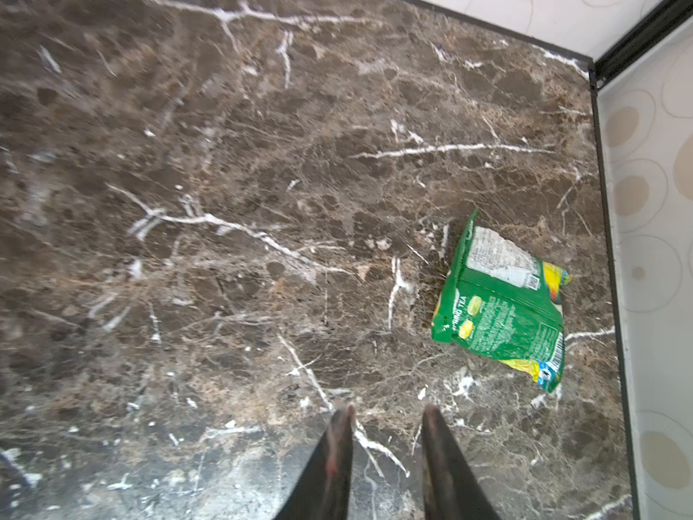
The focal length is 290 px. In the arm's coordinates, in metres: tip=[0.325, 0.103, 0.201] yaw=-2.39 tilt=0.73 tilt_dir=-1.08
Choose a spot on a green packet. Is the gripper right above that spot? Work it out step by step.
Green packet: pixel (498, 313)
Going straight down, the gripper lands at: (339, 362)
Offset right in the image ≈ 0.148 m
Offset up in the image ≈ 0.042 m
Image right, in the arm's axes = (cos(yaw), sin(yaw)) = (cos(-2.39), sin(-2.39)) = (-0.731, -0.683)
Image up, in the arm's axes = (-sin(yaw), cos(yaw)) = (0.683, -0.731)
Move = offset right × image right + offset up × image up = 0.148 × (-0.731, -0.683) + 0.042 × (0.683, -0.731) = (-0.080, -0.132) m
Goal = tip + move = (0.325, 0.103) + (-0.080, -0.132) = (0.245, -0.029) m
Distance to move = √((-0.080)² + (-0.132)²) = 0.154 m
Lined up (within 0.02 m)? 0.154 ≥ 0.02, so no
